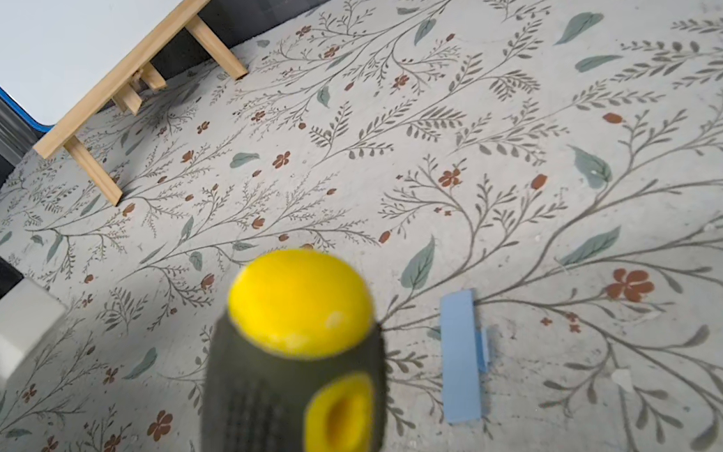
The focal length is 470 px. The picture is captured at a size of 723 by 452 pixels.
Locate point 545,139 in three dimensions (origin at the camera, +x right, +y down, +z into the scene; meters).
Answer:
(0.104, -0.047, 0.293)

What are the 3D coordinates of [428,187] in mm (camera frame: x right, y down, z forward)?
(39, -23, 306)

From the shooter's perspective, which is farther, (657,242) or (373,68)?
(373,68)

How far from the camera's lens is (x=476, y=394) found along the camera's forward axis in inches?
8.37

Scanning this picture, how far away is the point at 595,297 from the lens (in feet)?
0.741

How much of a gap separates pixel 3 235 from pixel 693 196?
69.9 centimetres

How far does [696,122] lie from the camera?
0.262 m

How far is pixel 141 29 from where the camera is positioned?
44.0cm

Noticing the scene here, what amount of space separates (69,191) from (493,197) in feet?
1.701

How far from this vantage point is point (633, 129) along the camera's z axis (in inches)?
10.79

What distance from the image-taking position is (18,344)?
152 millimetres

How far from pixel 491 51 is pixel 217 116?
28.4cm

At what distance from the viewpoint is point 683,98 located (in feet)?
0.898

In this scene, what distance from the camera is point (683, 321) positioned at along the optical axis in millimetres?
208

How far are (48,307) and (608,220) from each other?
25.3 centimetres

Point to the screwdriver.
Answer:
(293, 393)

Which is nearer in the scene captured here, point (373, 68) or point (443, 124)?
point (443, 124)

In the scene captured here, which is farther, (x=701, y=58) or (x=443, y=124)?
(x=443, y=124)
